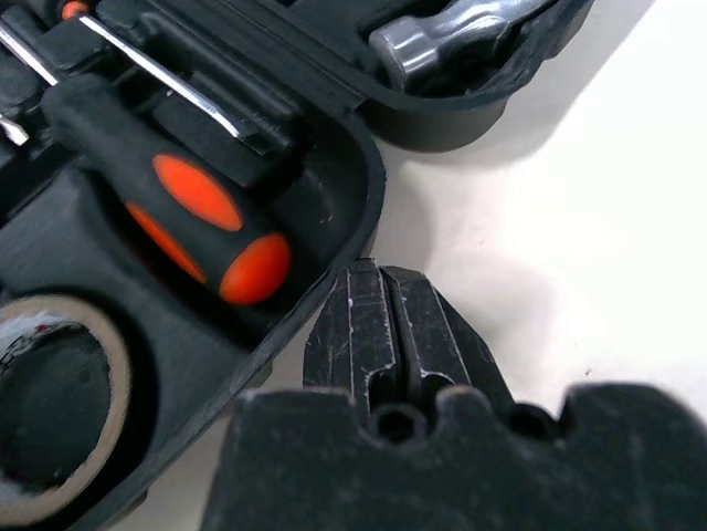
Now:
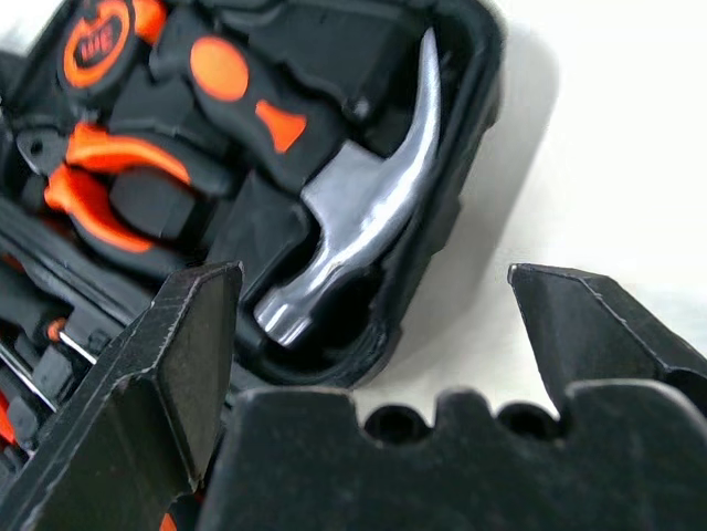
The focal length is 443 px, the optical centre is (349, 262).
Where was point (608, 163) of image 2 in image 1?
out of view
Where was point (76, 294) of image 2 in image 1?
out of view
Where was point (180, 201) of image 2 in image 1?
out of view
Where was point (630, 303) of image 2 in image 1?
out of view
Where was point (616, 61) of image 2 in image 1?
out of view
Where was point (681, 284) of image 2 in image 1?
out of view
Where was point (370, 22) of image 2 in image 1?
out of view
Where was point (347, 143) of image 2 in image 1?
out of view
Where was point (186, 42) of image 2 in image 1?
out of view
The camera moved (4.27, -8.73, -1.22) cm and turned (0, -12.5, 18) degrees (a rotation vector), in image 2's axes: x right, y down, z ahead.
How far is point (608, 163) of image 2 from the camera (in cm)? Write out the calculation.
In image 1: out of view, so can't triangulate
Depth ≈ 12.7 cm
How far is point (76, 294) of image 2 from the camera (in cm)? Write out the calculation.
In image 1: out of view, so can't triangulate
Depth ≈ 17.9 cm
